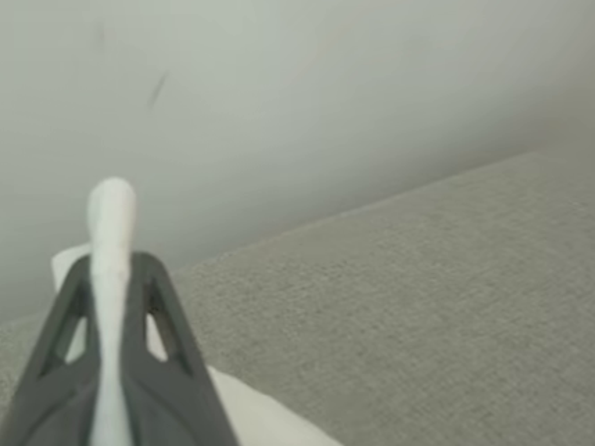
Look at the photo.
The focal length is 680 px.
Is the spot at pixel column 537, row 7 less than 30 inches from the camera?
yes
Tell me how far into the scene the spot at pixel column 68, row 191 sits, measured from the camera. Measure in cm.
34.0 centimetres
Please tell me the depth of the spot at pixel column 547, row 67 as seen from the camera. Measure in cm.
55.2 centimetres
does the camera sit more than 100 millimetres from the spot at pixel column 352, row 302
yes
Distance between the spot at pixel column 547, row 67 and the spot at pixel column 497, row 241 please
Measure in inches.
10.8 inches
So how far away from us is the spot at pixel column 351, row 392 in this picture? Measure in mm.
226 millimetres
